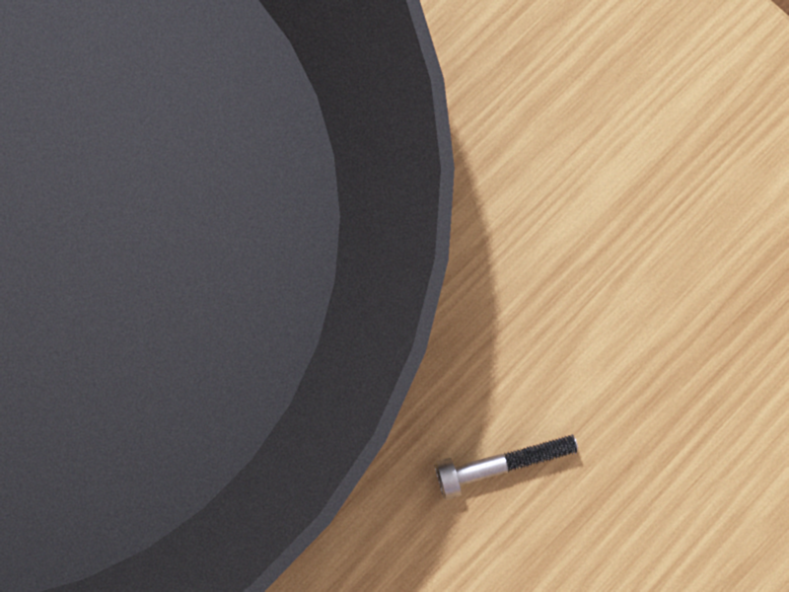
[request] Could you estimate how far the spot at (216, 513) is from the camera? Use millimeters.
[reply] about 331 millimeters
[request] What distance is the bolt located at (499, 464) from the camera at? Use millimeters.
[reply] about 337 millimeters
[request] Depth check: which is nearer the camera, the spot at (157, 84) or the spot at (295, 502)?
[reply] the spot at (295, 502)
